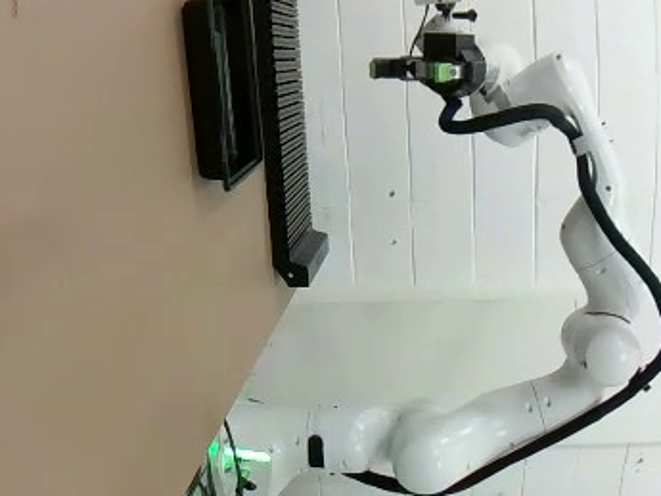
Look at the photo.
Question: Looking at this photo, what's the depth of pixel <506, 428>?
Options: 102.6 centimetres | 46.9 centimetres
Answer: 102.6 centimetres

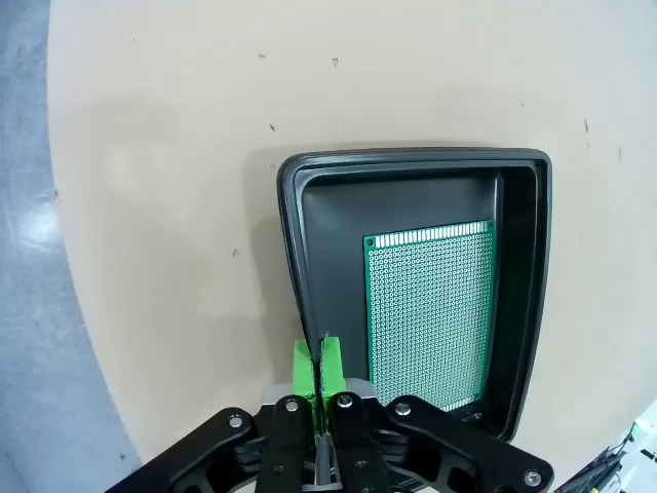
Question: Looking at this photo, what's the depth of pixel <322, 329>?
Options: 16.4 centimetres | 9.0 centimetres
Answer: 16.4 centimetres

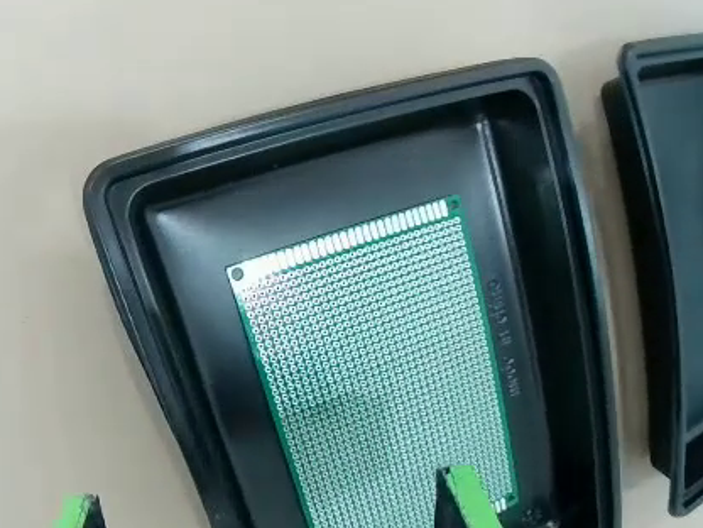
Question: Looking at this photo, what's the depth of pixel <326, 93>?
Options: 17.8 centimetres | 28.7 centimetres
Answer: 17.8 centimetres

